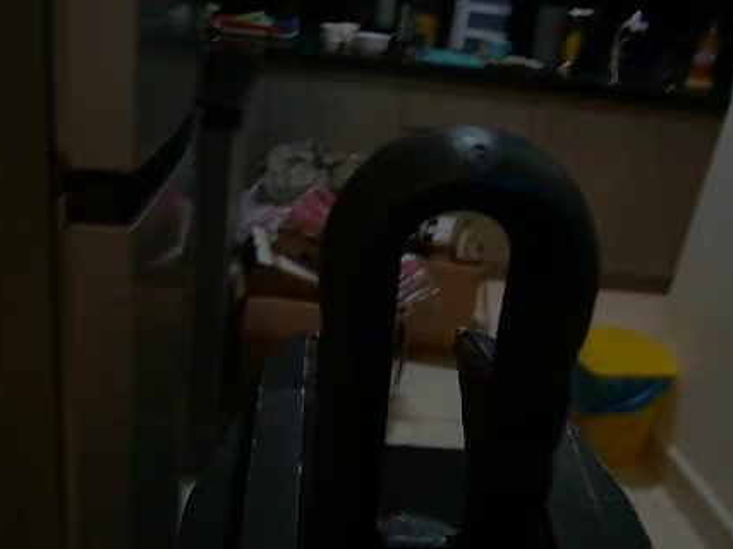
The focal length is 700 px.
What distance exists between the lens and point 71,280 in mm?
502

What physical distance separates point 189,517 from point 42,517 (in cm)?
60.1

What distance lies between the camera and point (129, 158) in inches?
18.23

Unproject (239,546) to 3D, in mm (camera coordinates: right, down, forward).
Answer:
(-12, 26, 68)

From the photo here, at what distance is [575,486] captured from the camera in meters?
0.076

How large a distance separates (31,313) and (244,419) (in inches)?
18.94

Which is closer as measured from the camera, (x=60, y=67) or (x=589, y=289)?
(x=589, y=289)

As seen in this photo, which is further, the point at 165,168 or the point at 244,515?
the point at 165,168

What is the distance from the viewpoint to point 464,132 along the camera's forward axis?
6.7 cm

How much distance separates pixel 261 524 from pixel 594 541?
33 mm

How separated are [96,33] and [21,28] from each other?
0.152 ft

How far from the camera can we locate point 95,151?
1.503 ft

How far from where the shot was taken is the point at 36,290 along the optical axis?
1.639ft

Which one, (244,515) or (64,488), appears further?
(64,488)

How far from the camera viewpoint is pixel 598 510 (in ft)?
0.242

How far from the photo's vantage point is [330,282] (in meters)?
0.072

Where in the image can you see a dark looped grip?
(462, 301)

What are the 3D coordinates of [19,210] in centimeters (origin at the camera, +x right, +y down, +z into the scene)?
(-23.8, -4.4, 46.8)
